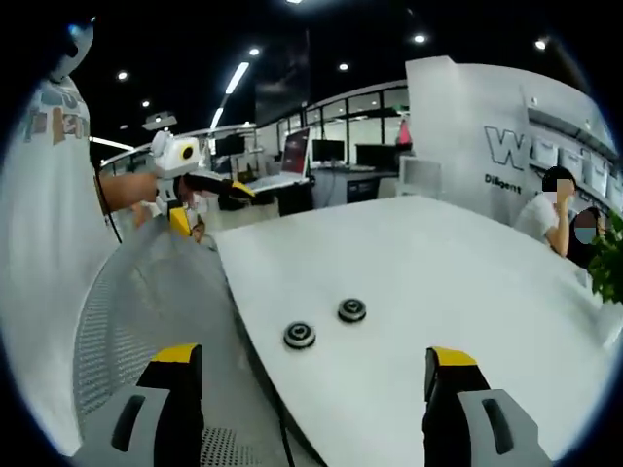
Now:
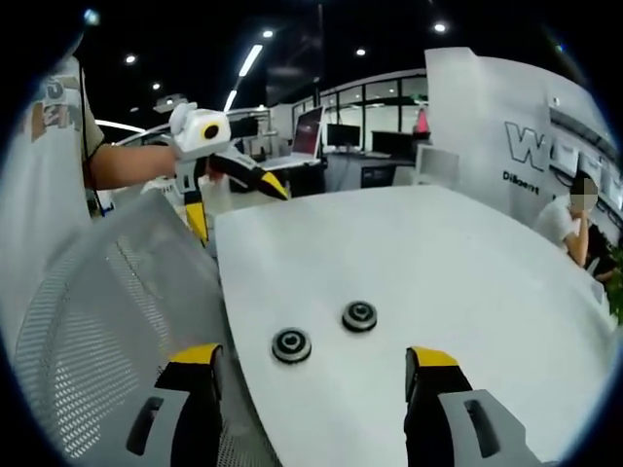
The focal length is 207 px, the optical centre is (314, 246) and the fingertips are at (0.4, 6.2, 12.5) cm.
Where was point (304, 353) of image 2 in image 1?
[310, 339]
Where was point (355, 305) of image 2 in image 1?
[348, 301]
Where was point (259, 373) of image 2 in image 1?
[275, 359]
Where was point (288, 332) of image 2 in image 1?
[296, 324]
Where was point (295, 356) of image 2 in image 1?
[303, 342]
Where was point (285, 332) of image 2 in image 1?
[294, 324]
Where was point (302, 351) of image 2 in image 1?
[308, 338]
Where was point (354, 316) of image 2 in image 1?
[348, 310]
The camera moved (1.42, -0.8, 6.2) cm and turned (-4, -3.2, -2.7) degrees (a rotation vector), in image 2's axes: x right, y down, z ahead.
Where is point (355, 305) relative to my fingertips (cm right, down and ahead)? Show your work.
Same point in image 1: (348, 301)
Lens distortion: small
With the camera's turn undone = (348, 301) rotated by (4, 3.2, 2.7) degrees = (357, 288)
Shift in y = 288 − 305 = -17 px
Pixels from centre = 288 − 246 = 42 px
Depth = (focal length × move down − pixels from centre × move ahead) ÷ shift = (207 × (-0.8) − 42 × 6.2) ÷ (-17) = (-165.6 − 260.4) ÷ (-17) = -426 ÷ (-17) = 25.1 cm
Right of the camera ≈ 5.3 cm
Down from the camera ≈ 7.4 cm
From the fingertips = (right, down, depth) − fingertips = (5.3, 7.4, 25.1) − (0.4, 6.2, 12.5) = (4.9, 1.2, 12.6) cm
Would the fingertips close on that exact spot? no
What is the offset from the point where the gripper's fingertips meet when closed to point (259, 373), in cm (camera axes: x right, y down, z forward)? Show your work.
Same point in image 1: (275, 359)
Lens distortion: too large to triangulate
Estimated depth ≈ 18.4 cm
Right of the camera ≈ -5.8 cm
Down from the camera ≈ 13.4 cm
From the fingertips = (right, down, depth) − fingertips = (-5.8, 13.4, 18.4) − (0.4, 6.2, 12.5) = (-6.2, 7.2, 5.9) cm
Would the fingertips close on that exact spot? no
